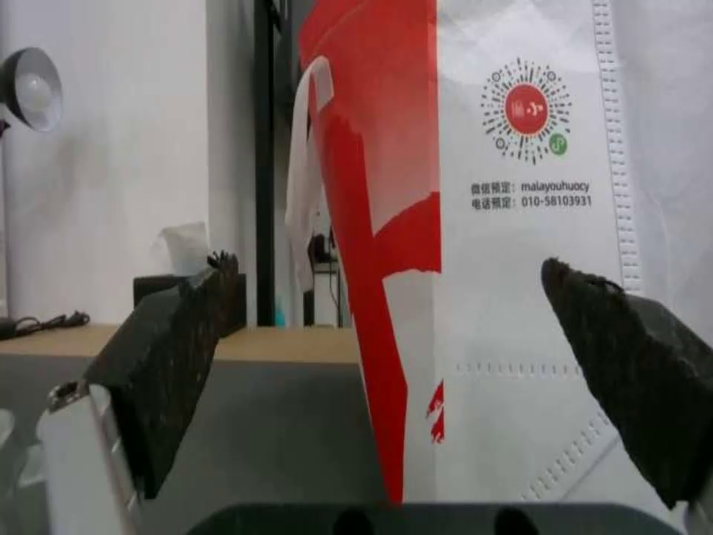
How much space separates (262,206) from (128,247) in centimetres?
33.6

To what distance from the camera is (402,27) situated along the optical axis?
0.208 meters

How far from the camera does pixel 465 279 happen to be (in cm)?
18.2

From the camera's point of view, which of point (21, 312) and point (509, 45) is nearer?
point (509, 45)

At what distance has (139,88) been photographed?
881mm

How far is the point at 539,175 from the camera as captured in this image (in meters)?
0.180

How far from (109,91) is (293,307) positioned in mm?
784

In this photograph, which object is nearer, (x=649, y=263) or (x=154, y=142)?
(x=649, y=263)

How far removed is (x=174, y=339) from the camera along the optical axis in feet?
0.280

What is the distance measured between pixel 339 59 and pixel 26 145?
1.079 m

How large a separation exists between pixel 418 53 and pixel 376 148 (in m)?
0.045

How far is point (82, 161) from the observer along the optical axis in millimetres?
903

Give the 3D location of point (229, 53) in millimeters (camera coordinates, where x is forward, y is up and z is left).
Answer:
(962, 430, 346)

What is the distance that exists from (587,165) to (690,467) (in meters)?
0.135

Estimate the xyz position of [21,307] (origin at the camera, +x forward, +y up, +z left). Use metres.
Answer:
(0.923, -0.077, 0.871)

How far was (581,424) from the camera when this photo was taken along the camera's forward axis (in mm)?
168

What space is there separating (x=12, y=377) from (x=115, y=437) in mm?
667

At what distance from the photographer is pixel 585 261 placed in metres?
0.173

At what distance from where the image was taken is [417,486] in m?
0.194

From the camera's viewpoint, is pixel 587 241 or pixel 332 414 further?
pixel 332 414

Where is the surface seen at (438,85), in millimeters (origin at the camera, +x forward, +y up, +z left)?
(194, 73, -43)

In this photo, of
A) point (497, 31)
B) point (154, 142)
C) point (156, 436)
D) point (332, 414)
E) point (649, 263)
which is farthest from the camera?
point (154, 142)

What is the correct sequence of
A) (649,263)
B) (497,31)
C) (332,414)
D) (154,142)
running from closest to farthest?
(649,263) → (497,31) → (332,414) → (154,142)
